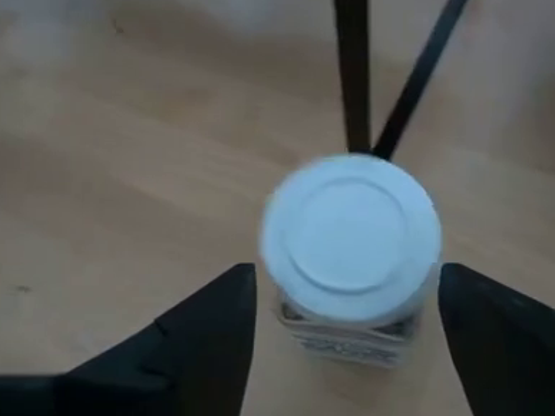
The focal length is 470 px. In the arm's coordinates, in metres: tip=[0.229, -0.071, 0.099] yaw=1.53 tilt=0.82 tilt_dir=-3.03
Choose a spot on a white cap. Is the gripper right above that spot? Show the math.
White cap: pixel (352, 237)
Where the gripper would land: (347, 279)
Gap right in the picture: about 0.002 m
Gap up in the picture: about 0.008 m
Picture right, in the arm's axes = (cos(yaw), sin(yaw)) = (cos(1.53), sin(1.53)) = (0.041, 0.999)
Picture up, in the arm's axes = (-sin(yaw), cos(yaw)) = (-0.999, 0.041)
Move = gap right * picture right + gap up * picture up = 0.002 * (0.041, 0.999) + 0.008 * (-0.999, 0.041) = (-0.008, 0.002) m
Goal = tip + move = (0.229, -0.071) + (-0.008, 0.002) = (0.221, -0.069) m
Length of the move = sqrt((-0.008)^2 + 0.002^2) = 0.008 m
Lined up (within 0.02 m)? 0.008 < 0.02, so yes
